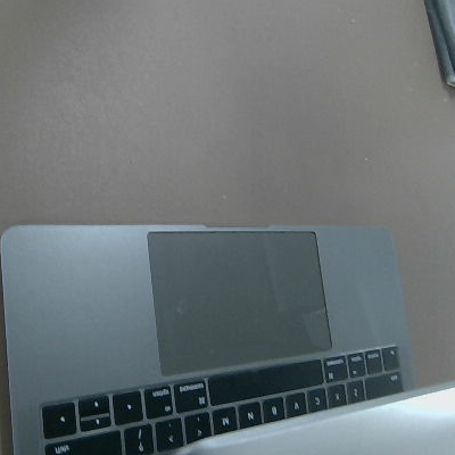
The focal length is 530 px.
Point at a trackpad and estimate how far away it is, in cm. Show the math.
Position in the image: (236, 297)
Opposite edges: (228, 231), (247, 363)
Size in pixels = sqrt((247 - 228)^2 + (363 - 231)^2) = 133 px
Real size ≈ 8.5 cm
Depth = focal length * real size / size in pixels = 530 * 8.5 / 133 = 33.9 cm
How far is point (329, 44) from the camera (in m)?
0.432
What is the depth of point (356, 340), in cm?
38.5
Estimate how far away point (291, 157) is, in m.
0.392
